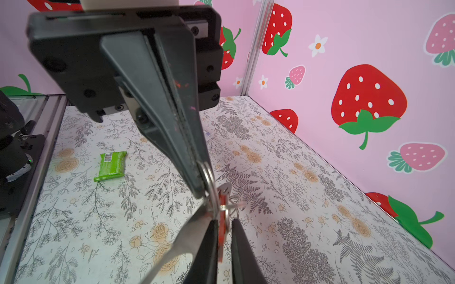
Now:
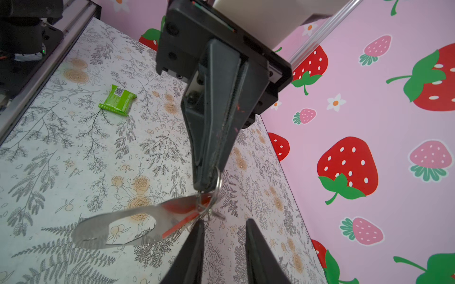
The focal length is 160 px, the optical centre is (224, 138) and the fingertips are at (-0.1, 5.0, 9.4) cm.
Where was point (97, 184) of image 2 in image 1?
[117, 254]
